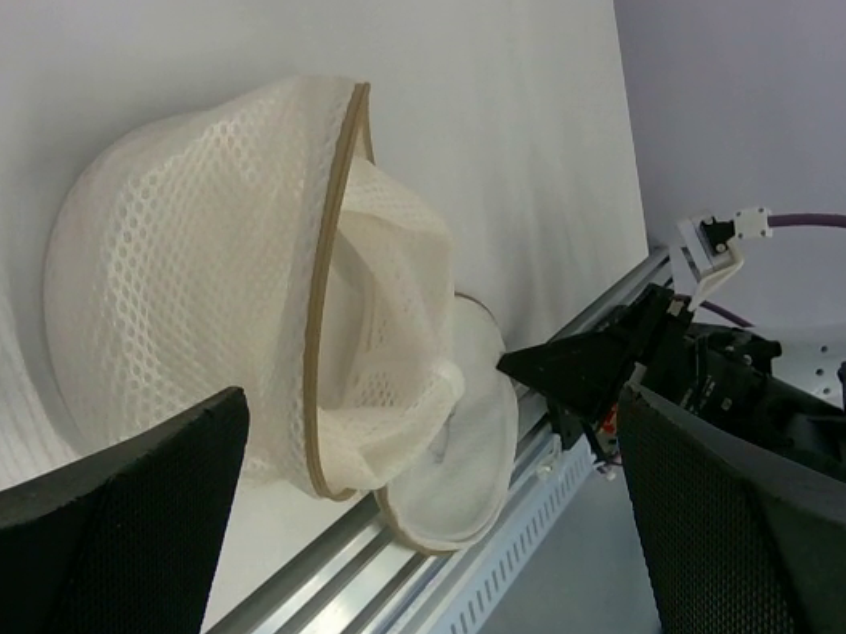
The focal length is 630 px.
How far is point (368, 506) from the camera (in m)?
0.344
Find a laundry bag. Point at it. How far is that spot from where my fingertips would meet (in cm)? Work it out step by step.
Where the fingertips would meet: at (425, 396), depth ≈ 14.9 cm
Laundry bag: at (236, 246), depth ≈ 22.6 cm
Forward = object depth - fingertip depth = 22.6 - 14.9 = 7.7 cm
Right of the fingertips ≈ -6.9 cm
Down from the fingertips ≈ -4.4 cm
Straight-line distance = √(forward² + right² + down²) = √(7.7² + (-6.9)² + (-4.4)²) = 11.2 cm
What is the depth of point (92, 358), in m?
0.209
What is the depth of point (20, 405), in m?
0.205
